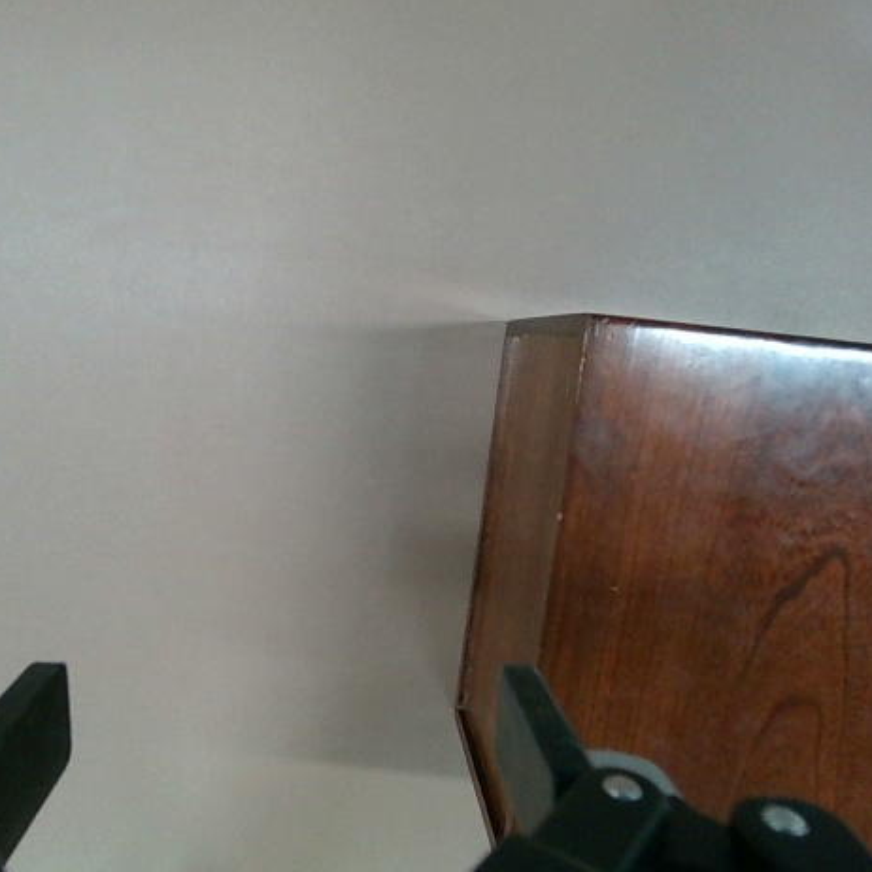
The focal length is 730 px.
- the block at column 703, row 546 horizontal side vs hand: Right.
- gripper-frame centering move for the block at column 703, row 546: Right 22.0 centimetres, down 2.6 centimetres.
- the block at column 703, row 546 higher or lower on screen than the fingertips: Higher.
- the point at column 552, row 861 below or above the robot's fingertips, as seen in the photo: Below.
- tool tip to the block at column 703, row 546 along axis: 24.2 centimetres.
